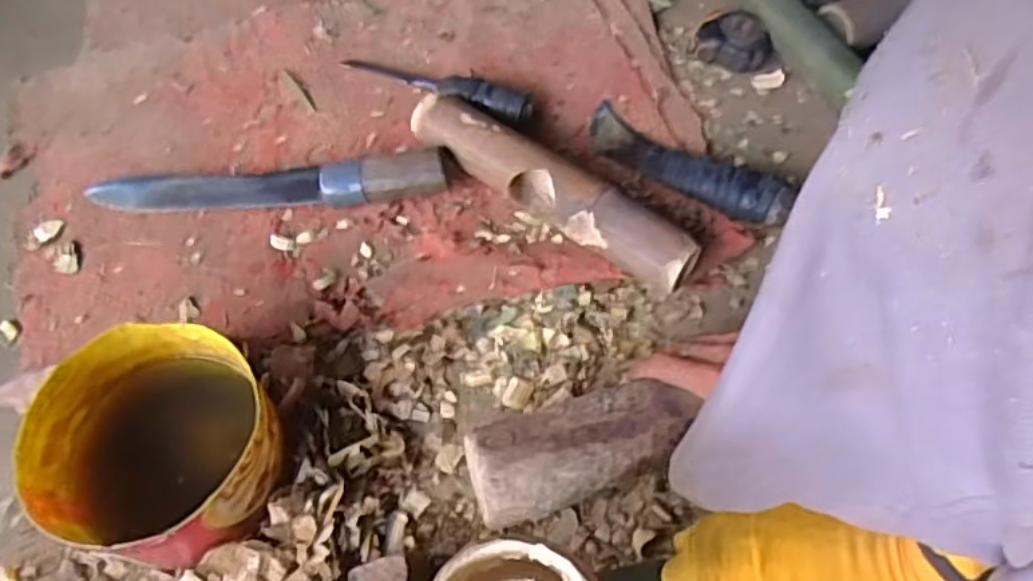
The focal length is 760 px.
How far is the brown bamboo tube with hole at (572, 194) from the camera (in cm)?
66.3
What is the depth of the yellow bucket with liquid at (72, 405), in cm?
53.2
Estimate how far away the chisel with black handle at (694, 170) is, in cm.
68.4
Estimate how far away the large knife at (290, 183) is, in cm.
68.2
